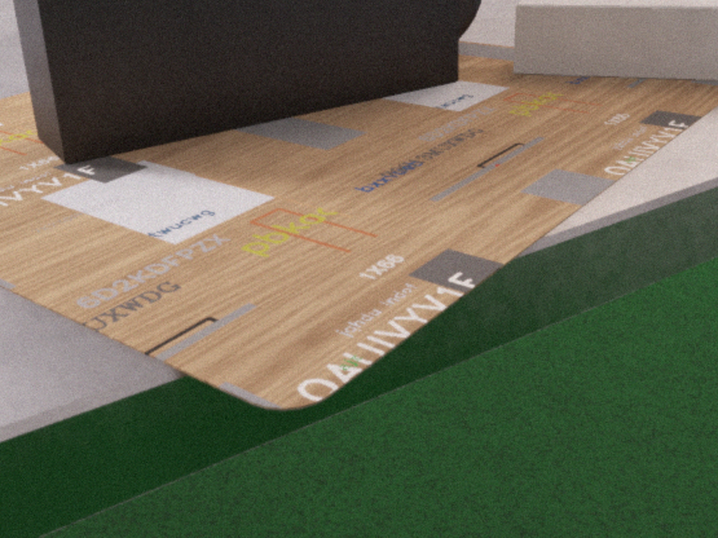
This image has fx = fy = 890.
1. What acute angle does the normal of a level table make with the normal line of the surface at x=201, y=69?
About 90 degrees.
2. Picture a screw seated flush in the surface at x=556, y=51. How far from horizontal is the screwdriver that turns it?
About 0 degrees.
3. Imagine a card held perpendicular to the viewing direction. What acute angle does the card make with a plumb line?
About 26 degrees.
